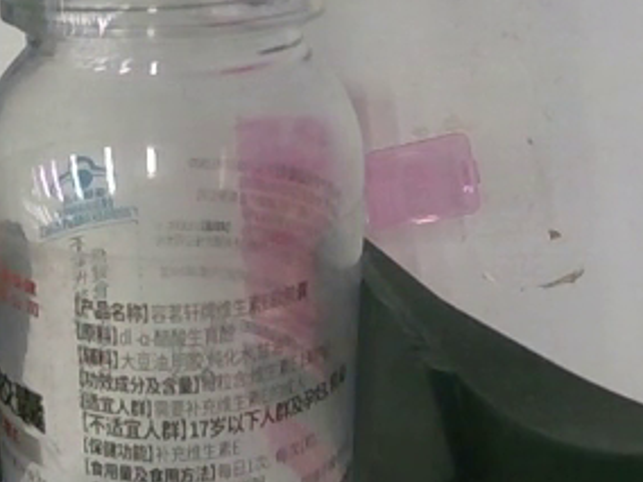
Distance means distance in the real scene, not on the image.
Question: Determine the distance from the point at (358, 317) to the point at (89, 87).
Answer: approx. 5.1 cm

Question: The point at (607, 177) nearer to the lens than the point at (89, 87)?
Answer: no

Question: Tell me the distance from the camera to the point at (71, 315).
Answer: approx. 9.7 cm

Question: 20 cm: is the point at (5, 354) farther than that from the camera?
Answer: no

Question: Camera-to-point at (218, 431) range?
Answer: approx. 10.4 cm

